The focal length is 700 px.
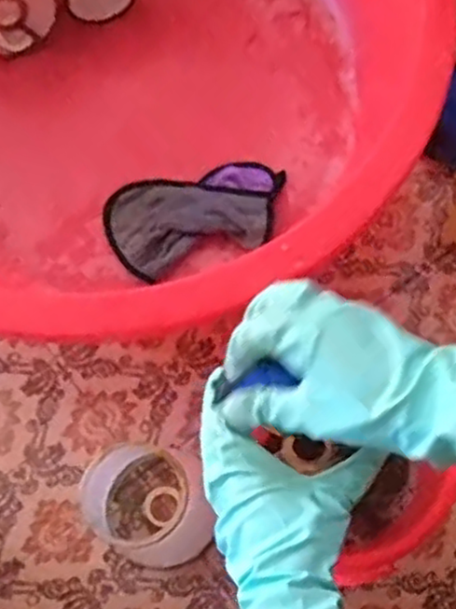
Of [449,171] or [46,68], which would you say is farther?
[46,68]

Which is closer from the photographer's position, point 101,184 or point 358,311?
point 358,311

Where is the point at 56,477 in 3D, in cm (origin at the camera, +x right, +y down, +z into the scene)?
(-18.5, 19.1, 78.1)

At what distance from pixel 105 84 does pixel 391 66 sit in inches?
14.21

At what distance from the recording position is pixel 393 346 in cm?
38.4

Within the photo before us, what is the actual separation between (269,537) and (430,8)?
2.030 feet

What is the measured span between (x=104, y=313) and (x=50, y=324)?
1.79 inches

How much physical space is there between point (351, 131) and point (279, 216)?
0.136 m

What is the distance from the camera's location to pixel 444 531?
714mm

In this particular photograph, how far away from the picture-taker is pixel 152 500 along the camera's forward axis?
0.757 meters

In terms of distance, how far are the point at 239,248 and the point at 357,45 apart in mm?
298

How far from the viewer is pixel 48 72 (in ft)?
3.221

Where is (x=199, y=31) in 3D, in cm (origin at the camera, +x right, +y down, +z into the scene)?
(-2.9, -34.6, 101.0)

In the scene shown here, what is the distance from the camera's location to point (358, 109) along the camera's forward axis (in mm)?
885

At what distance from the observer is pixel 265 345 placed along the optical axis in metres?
0.405

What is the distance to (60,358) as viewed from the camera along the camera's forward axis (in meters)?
0.831

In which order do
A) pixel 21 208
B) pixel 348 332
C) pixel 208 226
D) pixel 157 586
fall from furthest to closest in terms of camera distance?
1. pixel 21 208
2. pixel 208 226
3. pixel 157 586
4. pixel 348 332

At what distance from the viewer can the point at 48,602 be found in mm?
732

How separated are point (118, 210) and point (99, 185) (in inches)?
1.85

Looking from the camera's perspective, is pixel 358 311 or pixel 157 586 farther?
pixel 157 586

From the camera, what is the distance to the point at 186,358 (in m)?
0.812

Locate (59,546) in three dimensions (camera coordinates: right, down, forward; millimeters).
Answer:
(-179, 261, 752)

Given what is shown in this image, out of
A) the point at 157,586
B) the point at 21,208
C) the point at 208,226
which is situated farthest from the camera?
the point at 21,208
